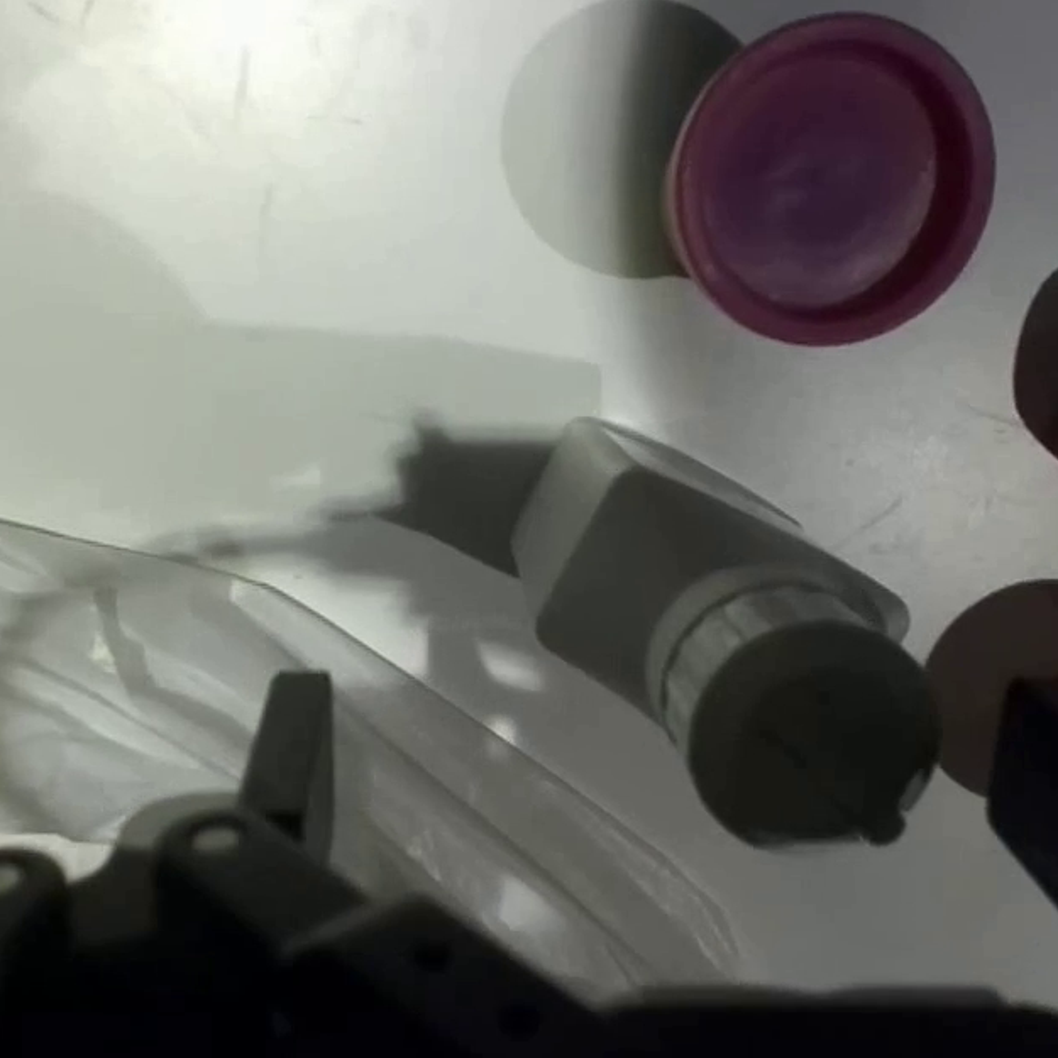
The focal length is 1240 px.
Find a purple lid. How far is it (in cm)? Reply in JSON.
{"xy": [830, 171], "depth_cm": 19.9}
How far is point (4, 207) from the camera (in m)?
0.251
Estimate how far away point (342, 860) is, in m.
0.232
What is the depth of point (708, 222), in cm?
19.9
